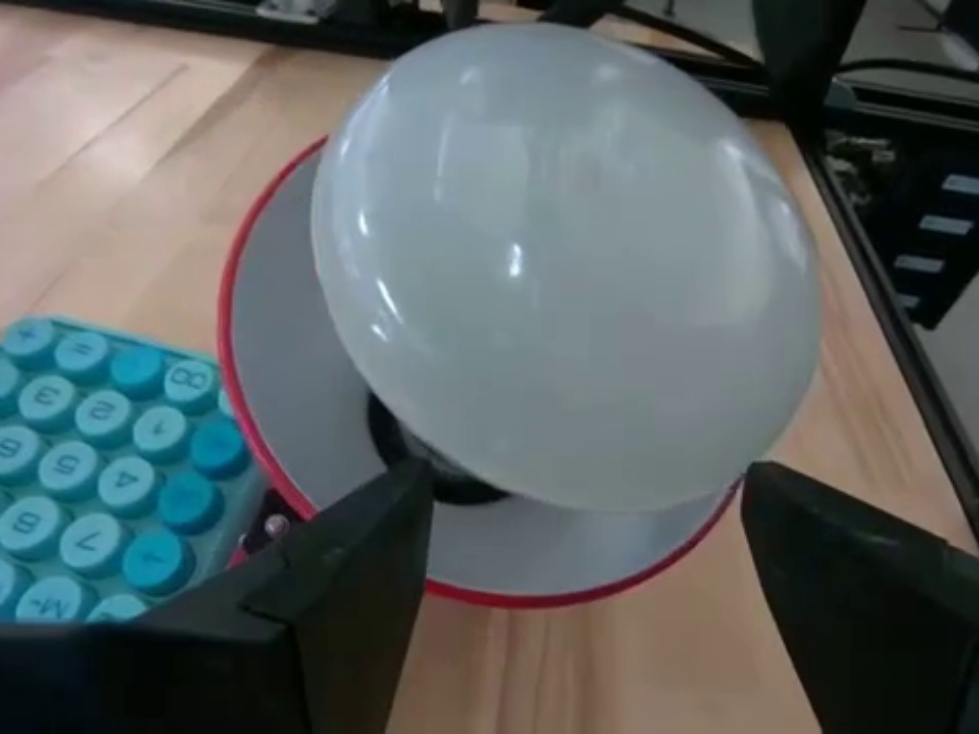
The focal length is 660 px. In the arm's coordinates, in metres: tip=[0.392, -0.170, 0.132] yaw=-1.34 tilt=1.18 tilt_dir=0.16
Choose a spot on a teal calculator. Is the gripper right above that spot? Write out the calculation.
Teal calculator: at (47, 480)
Spot straight below the gripper: (591, 488)
Offset right in the picture ≈ -0.147 m
Offset up in the picture ≈ 0.060 m
Picture right, in the arm's axes = (cos(yaw), sin(yaw)) = (cos(-1.34), sin(-1.34)) = (0.229, -0.973)
Picture up, in the arm's axes = (-sin(yaw), cos(yaw)) = (0.973, 0.229)
Move = offset right · picture right + offset up · picture up = -0.147 · (0.229, -0.973) + 0.060 · (0.973, 0.229) = (0.025, 0.157) m
Goal = tip + move = (0.392, -0.170) + (0.025, 0.157) = (0.417, -0.013) m
Length of the move = √(0.025² + 0.157²) = 0.159 m
Lined up (within 0.02 m)? 0.159 ≥ 0.02, so no
